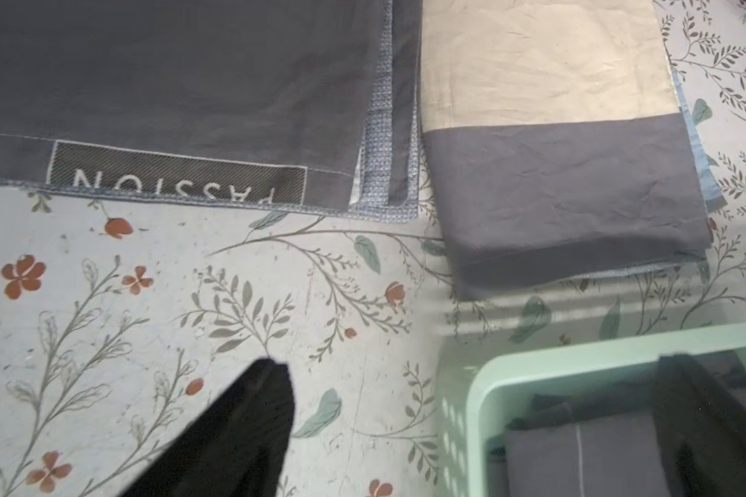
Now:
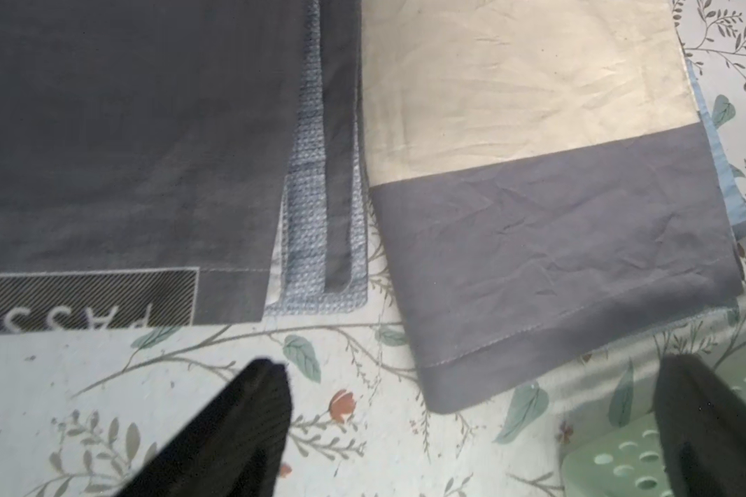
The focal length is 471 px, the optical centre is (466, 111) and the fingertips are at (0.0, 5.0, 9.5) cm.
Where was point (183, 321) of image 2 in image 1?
[296, 201]
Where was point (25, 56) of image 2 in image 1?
[196, 10]
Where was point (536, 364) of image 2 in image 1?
[544, 275]
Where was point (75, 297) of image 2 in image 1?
[223, 177]
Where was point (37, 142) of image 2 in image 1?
[203, 69]
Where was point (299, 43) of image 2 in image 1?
[379, 21]
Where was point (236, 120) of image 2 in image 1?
[334, 70]
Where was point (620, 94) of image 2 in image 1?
[616, 84]
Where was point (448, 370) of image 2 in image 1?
[476, 269]
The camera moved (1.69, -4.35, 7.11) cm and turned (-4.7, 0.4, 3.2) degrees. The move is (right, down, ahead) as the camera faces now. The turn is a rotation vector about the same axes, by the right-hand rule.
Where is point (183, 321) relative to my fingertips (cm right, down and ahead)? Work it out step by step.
Same point in image 1: (296, 201)
Lens distortion: small
With the camera's turn undone = (296, 201) rotated by (4.7, -0.4, -3.2) degrees = (299, 171)
Parallax in y = 171 − 321 = -150 px
Pixels from centre = 171 − 111 = 60 px
Depth = (focal length × move down − pixels from centre × move ahead) ÷ parallax = (471 × (-4.35) − 60 × 7.11) ÷ (-150) = (-2048.85 − 426.6) ÷ (-150) = -2475.45 ÷ (-150) = 16.5 cm
Right of the camera ≈ -9.9 cm
Down from the camera ≈ 6.9 cm
From the fingertips = (right, down, depth) − fingertips = (-9.9, 6.9, 16.5) − (0.0, 5.0, 9.5) = (-9.9, 1.9, 7.0) cm
Is that point where the fingertips would close? no
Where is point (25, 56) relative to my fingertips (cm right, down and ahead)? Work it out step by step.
Same point in image 1: (196, 10)
Lens distortion: small
With the camera's turn undone = (196, 10) rotated by (4.7, -0.4, -3.2) degrees = (180, -16)
Parallax in x = 180 − 25 = 155 px
Pixels from centre = 180 − 466 = -286 px
Depth = (focal length × move right − pixels from centre × move ahead) ÷ parallax = (471 × 1.69 − (-286) × 7.11) ÷ 155 = (795.99 − (-2033.46)) ÷ 155 = 2829.45 ÷ 155 = 18.3 cm
Right of the camera ≈ -17.2 cm
Down from the camera ≈ -2.0 cm
From the fingertips = (right, down, depth) − fingertips = (-17.2, -2.0, 18.3) − (0.0, 5.0, 9.5) = (-17.2, -7.0, 8.8) cm
Is that point where the fingertips would close? no
